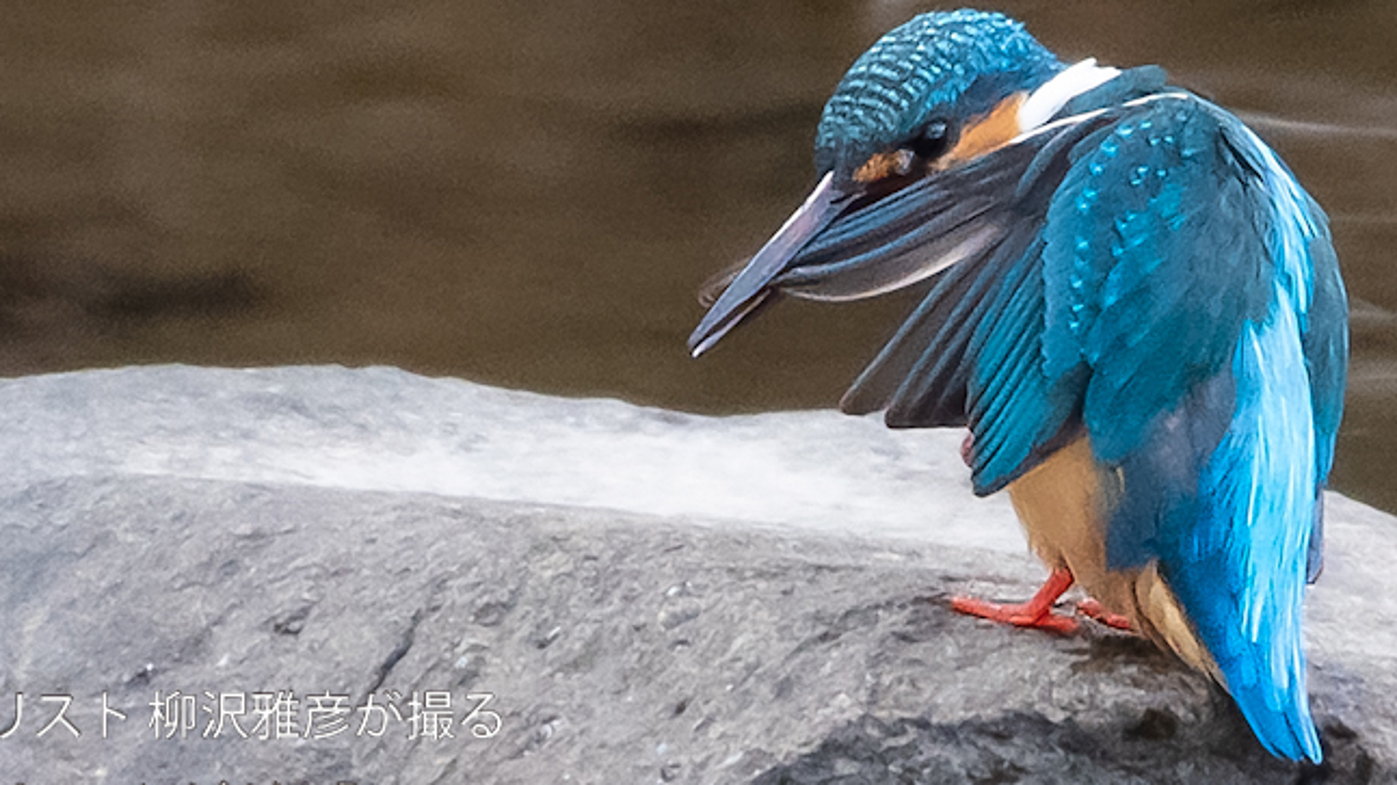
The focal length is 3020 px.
Hey, which is nearer the camera, the point at (132, 541) or the point at (645, 656)?
Answer: point at (645, 656)
Hey, which is nearer the camera, the point at (180, 684) or the kingfisher?
Answer: kingfisher
please estimate depth for the point at (1374, 706)
Report lengths in mm. Number only.
Answer: 446
